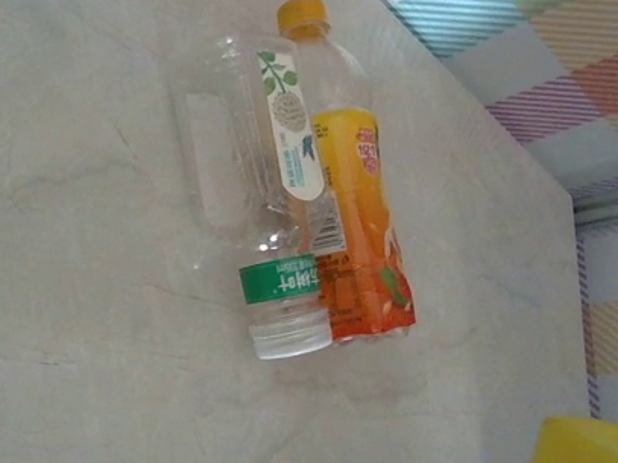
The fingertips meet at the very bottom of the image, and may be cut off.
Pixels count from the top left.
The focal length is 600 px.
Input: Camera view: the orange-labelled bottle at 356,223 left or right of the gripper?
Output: right
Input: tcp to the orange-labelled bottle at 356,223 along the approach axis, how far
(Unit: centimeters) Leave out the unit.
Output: 21.9
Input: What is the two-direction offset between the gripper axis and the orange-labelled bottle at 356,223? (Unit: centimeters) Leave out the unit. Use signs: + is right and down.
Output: [6.8, 6.7]
